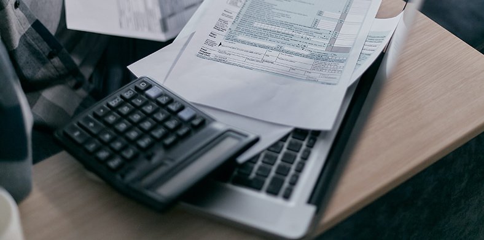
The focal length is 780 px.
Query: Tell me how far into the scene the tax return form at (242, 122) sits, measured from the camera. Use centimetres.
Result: approximately 78.0 centimetres
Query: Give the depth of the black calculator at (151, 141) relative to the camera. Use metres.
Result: approximately 0.725 metres
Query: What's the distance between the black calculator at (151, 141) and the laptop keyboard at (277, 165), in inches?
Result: approximately 4.7 inches
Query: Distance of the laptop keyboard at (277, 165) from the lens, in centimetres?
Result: approximately 72.3 centimetres
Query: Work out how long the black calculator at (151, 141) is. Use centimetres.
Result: approximately 18.1 centimetres
